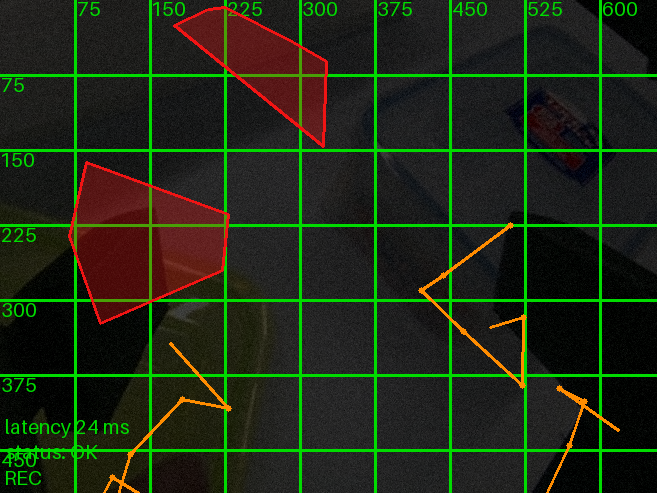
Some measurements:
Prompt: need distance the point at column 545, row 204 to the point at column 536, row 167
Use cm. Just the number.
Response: 2.1

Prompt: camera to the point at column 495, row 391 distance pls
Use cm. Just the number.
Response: 22.9

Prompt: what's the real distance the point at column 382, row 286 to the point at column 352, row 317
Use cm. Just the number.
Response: 2.6

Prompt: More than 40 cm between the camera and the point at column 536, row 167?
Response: no

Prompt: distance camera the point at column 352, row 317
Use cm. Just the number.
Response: 22.2

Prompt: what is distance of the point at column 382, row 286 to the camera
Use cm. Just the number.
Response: 23.7

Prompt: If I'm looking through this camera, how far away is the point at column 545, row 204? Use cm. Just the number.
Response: 20.7

